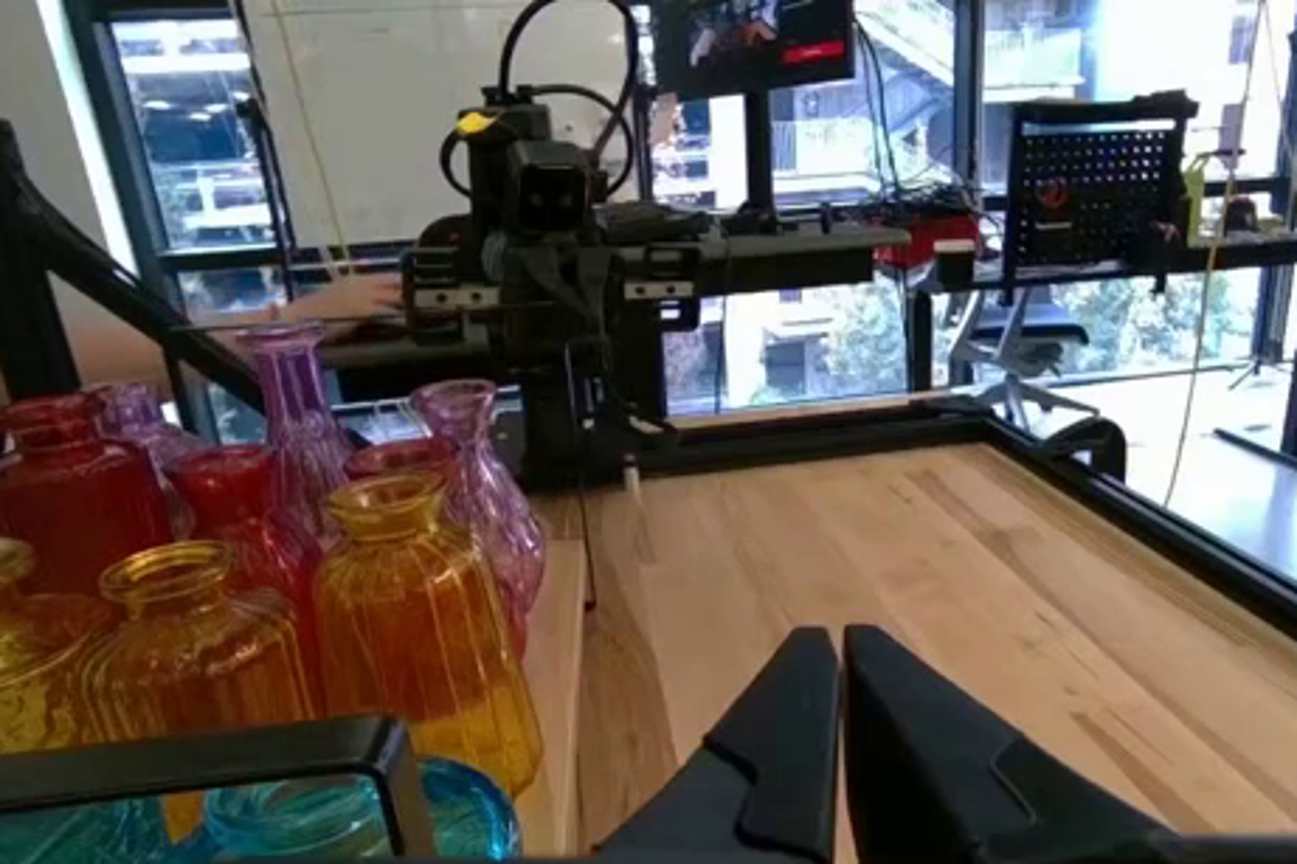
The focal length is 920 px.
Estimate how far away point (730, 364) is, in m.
3.329
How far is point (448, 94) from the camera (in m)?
2.978
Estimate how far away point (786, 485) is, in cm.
73.1
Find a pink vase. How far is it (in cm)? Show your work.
Position in the image: (310, 440)
Opposite edges: (267, 441), (335, 425)
Apparent size = √((335 - 267)² + (441 - 425)²) = 70 px
Physical size ≈ 2.5 cm
Depth = focal length × physical size / apparent size = 920 × 2.5 / 70 = 32.9 cm
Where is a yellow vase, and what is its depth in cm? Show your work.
Position in the image: (414, 643)
Opposite edges: (324, 670), (502, 617)
Apparent size = √((502 - 324)² + (670 - 617)²) = 186 px
Physical size ≈ 5.4 cm
Depth = focal length × physical size / apparent size = 920 × 5.4 / 186 = 26.7 cm
